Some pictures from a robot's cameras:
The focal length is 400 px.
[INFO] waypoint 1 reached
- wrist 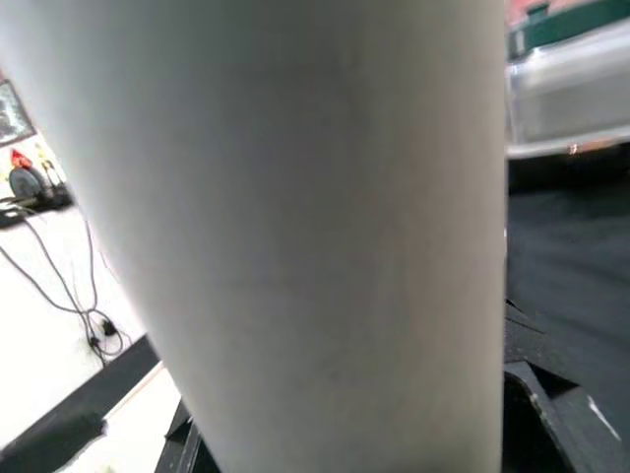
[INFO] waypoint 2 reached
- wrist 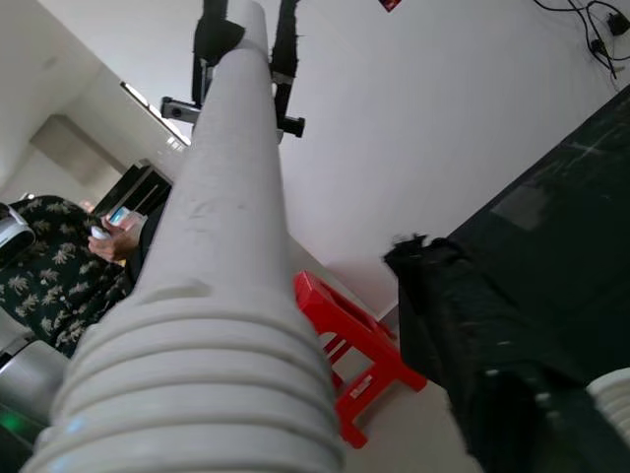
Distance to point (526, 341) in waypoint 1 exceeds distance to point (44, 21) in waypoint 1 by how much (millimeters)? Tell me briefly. Just about 30 millimeters.
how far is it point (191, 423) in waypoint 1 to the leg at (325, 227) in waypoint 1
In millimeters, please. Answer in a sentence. My estimate is 46 millimeters.
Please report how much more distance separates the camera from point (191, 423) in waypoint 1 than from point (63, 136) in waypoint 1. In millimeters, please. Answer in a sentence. My estimate is 20 millimeters.
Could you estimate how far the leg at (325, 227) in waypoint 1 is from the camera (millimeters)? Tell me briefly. 47 millimeters.
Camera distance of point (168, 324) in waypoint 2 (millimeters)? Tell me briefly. Approximately 61 millimeters.
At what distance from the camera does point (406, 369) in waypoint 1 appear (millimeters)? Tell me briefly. 57 millimeters, roughly.
